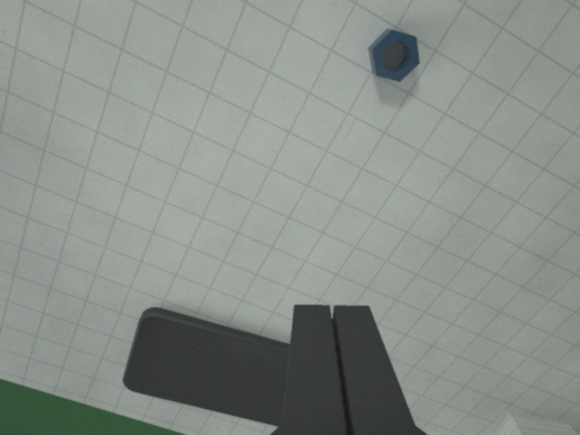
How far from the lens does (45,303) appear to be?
0.247 m

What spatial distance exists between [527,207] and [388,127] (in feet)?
0.302

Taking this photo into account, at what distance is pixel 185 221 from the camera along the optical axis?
22.3 cm

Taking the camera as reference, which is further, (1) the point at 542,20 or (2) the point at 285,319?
(2) the point at 285,319

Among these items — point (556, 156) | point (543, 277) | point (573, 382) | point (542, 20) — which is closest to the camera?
point (542, 20)

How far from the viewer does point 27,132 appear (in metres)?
0.200

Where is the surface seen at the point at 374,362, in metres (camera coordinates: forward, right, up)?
(0.073, 0.015, -0.026)

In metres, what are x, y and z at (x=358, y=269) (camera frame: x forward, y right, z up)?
(0.239, 0.040, -0.031)

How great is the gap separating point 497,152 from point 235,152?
13.4 cm

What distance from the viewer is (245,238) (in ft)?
0.749

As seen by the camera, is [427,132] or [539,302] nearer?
[427,132]

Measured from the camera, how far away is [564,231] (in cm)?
22.8

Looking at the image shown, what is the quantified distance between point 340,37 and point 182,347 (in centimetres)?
19.8

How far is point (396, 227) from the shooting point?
0.742ft

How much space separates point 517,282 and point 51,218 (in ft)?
0.886

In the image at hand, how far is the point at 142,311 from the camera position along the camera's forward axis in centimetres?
25.1

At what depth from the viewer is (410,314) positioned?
255 millimetres
